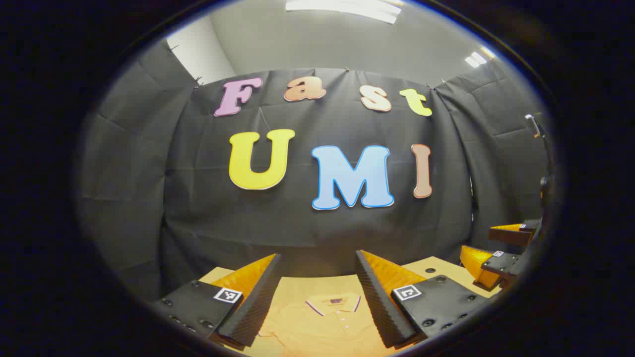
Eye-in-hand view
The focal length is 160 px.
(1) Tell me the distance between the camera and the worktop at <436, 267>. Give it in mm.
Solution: I'd estimate 511mm.
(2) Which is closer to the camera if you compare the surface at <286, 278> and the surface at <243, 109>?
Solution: Should be the surface at <286, 278>.
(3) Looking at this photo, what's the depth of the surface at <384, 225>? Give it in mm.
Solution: Its depth is about 657mm.
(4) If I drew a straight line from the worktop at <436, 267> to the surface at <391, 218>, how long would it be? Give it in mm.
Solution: It comes to 421mm.
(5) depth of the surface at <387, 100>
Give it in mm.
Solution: About 698mm.
